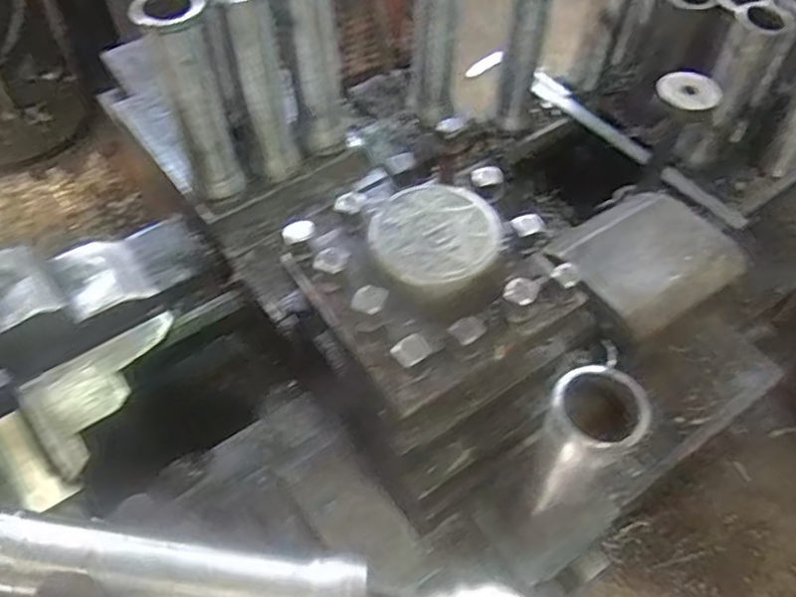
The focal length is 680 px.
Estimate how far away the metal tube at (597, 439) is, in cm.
41.6
